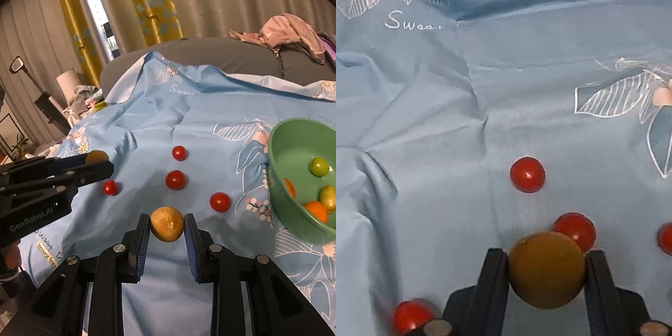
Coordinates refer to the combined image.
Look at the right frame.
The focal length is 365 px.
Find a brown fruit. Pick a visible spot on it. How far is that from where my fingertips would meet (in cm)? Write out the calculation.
Where the fingertips would meet: pixel (549, 264), depth ≈ 13.1 cm
Brown fruit: pixel (547, 270), depth ≈ 10.7 cm
Forward = object depth - fingertip depth = 10.7 - 13.1 = -2.4 cm
Right of the fingertips ≈ -0.1 cm
Down from the fingertips ≈ -0.4 cm
Distance = √(forward² + right² + down²) = √((-2.4)² + (-0.1)² + (-0.4)²) = 2.4 cm
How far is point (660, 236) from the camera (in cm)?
25.4
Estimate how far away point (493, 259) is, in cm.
10.9
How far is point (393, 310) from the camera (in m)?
0.21
